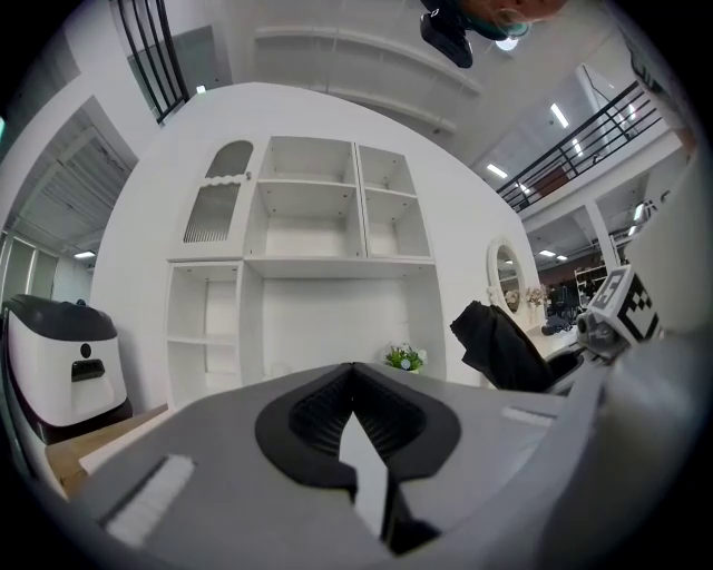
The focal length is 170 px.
(1) Say how much deeper the spot at (504, 218) sits than the spot at (339, 351). Use cm.
Solution: 67.8 centimeters
(2) The spot at (298, 265) and the spot at (418, 229): distance in cm?
Solution: 52.6 centimeters
(3) Work out how far the spot at (314, 293) is from the camera's viewpoint. Use cm.
Solution: 73.5 centimeters
(4) How far from the camera would you say the spot at (418, 229) is in cm?
Solution: 69.7 centimeters
(5) the spot at (299, 288) further from lens than the spot at (298, 265)
Solution: Yes
